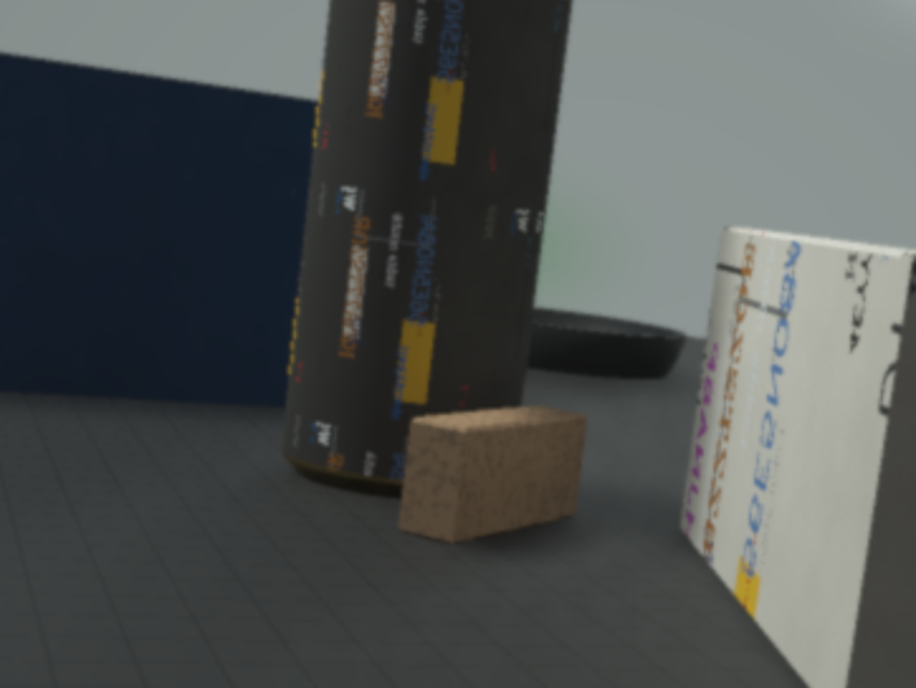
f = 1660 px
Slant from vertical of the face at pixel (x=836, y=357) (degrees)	0
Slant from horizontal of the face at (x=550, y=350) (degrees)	70
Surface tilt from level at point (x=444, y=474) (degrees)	90
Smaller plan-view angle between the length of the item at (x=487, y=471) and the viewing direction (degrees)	31
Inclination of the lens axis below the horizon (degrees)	5
